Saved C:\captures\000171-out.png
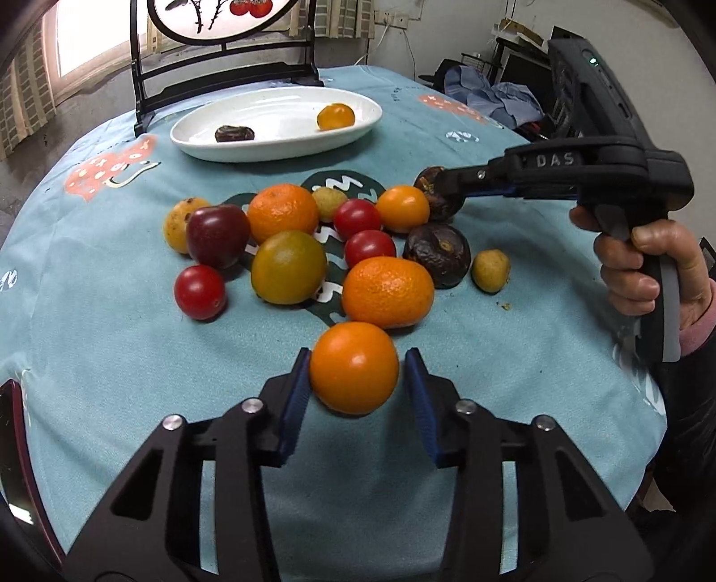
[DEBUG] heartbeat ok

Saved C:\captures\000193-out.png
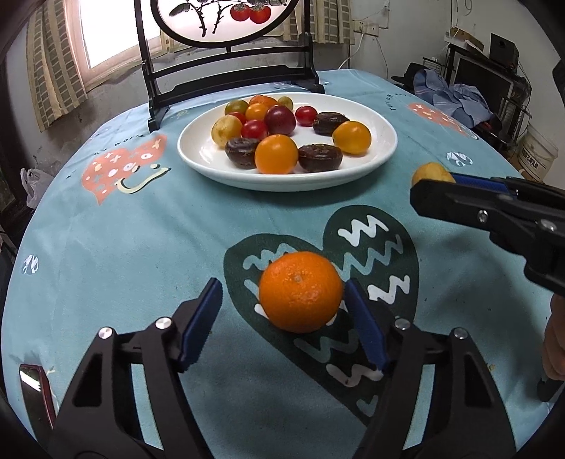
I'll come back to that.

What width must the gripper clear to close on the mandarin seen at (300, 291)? 0.044 meters, roughly.
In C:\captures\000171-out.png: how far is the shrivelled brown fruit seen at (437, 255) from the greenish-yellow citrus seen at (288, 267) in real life My estimate is 0.085 meters.
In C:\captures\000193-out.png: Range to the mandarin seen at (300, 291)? The camera is 0.101 meters from the mandarin seen at (300, 291).
